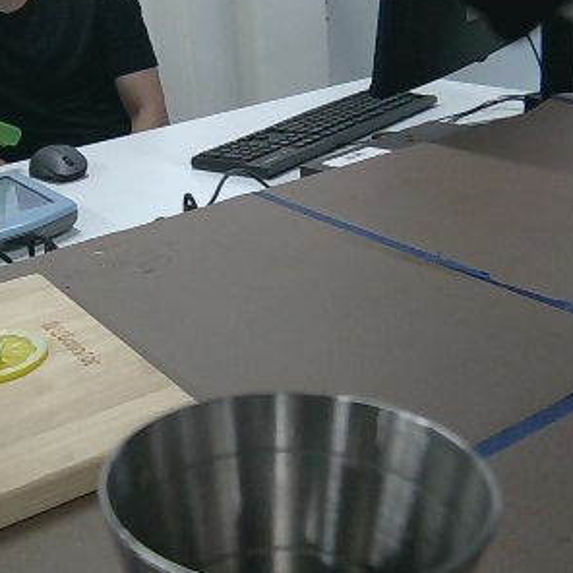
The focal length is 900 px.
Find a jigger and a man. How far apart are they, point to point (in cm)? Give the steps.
Jigger: pixel (302, 535), depth ≈ 13.6 cm
Man: pixel (37, 35), depth ≈ 170.0 cm
Difference across the image ≈ 61.7 cm
Depth difference = 170.0 - 13.6 = 156.4 cm
Distance = √(difference across the image² + depth difference²) = √(61.7² + 156.4²) = 168.1 cm
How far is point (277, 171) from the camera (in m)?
1.189
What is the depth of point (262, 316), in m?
0.564
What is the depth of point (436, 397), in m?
0.458
